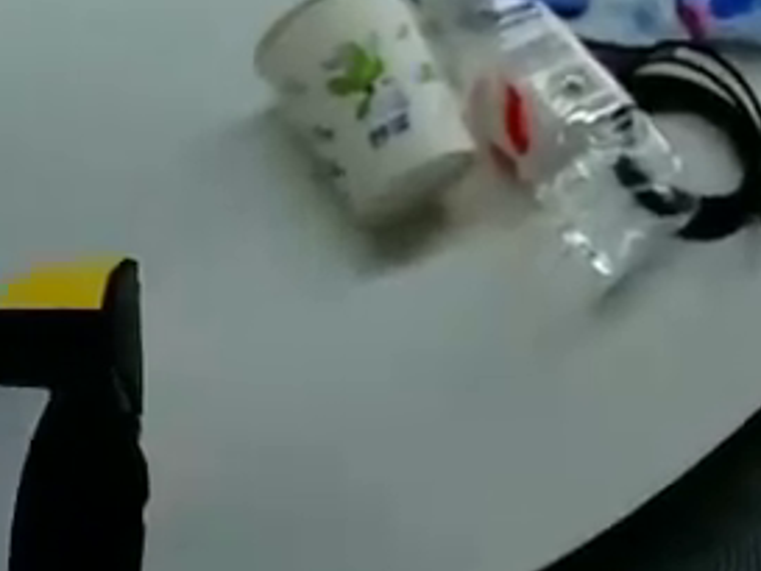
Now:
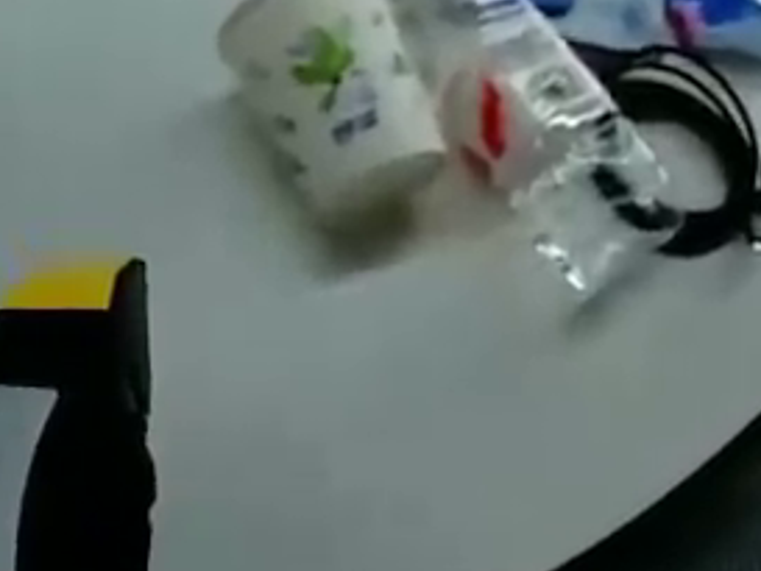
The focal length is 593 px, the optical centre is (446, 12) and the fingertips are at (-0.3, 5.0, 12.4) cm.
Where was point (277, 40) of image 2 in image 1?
[312, 55]
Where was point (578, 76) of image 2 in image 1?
[594, 74]
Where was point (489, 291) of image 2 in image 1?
[515, 280]
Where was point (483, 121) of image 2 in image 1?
[507, 120]
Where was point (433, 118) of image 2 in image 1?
[461, 120]
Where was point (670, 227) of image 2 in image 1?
[686, 211]
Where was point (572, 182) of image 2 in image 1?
[594, 173]
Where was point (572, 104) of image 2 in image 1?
[590, 100]
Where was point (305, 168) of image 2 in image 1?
[343, 172]
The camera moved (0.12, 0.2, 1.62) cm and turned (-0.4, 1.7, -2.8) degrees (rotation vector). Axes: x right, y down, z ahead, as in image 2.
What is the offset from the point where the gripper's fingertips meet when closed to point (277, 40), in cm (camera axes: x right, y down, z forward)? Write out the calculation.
In image 1: (312, 55)
Lens distortion: too large to triangulate
Depth by eye ≈ 20.7 cm
Right of the camera ≈ -6.1 cm
Down from the camera ≈ 1.0 cm
From the fingertips = (right, down, depth) - fingertips = (-6.1, 1.0, 20.7) - (-0.3, 5.0, 12.4) = (-5.8, -4.0, 8.3) cm
Between the fingers? no
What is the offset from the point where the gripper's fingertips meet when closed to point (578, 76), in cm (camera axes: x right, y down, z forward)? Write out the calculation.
In image 1: (594, 74)
Lens distortion: small
Corrected for the turn = (594, 74) rotated by (0.4, -1.7, 2.8) degrees = (572, 76)
Parallax in x = 572 - 578 = -6 px, too small to triangulate
Depth by eye ≈ 23.7 cm
Right of the camera = (x - centre x) × depth / focal length = (578 - 446) × 23.7 / 593 = 5.3 cm
Down from the camera = (y - centre y) × depth / focal length = (76 - 12) × 23.7 / 593 = 2.6 cm
From the fingertips = (right, down, depth) - fingertips = (5.3, 2.6, 23.7) - (-0.3, 5.0, 12.4) = (5.6, -2.4, 11.3) cm
Between the fingers? no
